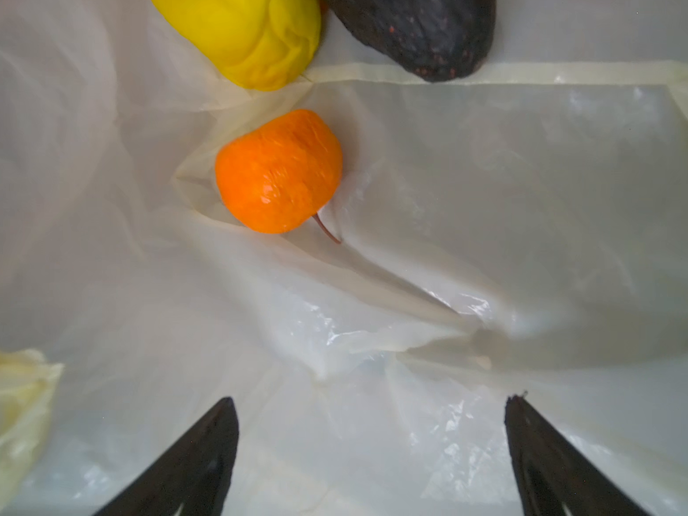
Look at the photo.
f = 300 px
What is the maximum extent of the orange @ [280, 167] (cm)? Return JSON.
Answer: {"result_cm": 6.0}
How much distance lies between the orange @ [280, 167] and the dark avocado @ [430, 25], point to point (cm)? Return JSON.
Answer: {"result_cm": 7.9}
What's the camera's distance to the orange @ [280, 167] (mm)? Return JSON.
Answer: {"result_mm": 128}
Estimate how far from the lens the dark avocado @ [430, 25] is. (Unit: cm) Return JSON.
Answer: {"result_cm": 11.2}
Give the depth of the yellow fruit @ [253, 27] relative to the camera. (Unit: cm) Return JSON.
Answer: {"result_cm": 12.9}
